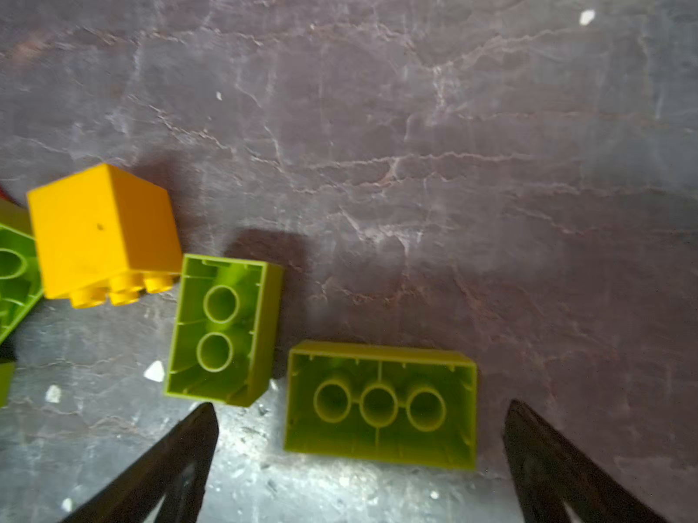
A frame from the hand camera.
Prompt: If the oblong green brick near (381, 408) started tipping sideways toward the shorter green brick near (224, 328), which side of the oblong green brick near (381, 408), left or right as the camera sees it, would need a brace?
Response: Left

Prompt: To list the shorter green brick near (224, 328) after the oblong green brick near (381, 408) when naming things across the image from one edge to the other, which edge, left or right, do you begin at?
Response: Right

